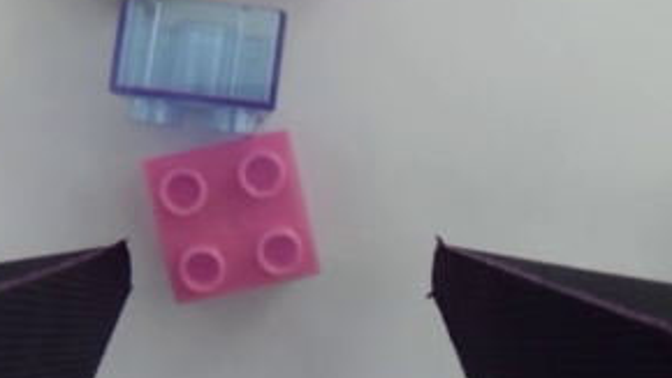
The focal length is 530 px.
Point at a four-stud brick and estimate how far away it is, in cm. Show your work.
Position in the image: (235, 214)
Opposite edges: (156, 232), (303, 201)
Span in pixels = √((303 - 156)² + (232 - 201)²) = 150 px
Real span ≈ 3.1 cm
Depth = focal length × real span / span in pixels = 530 × 3.1 / 150 = 11.0 cm
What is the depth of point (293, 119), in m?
0.13
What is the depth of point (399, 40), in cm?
13.0
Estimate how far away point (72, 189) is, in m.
0.12
